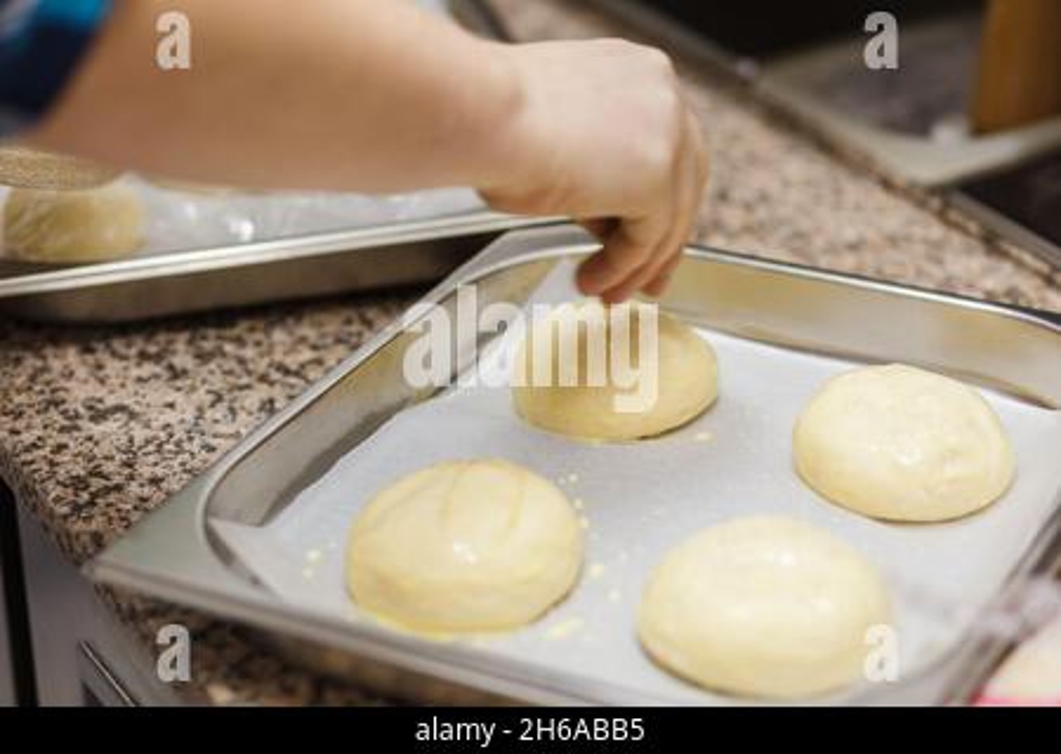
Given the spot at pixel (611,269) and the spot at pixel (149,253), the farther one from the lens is the spot at pixel (149,253).
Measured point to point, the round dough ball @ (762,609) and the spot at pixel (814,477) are 12.6 centimeters apart.
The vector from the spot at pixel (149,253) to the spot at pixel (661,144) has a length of 34.2 centimeters.
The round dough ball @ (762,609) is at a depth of 87.8 centimeters.
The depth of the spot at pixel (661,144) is 92.5 centimeters.
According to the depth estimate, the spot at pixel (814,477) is 99.1 centimeters from the camera.
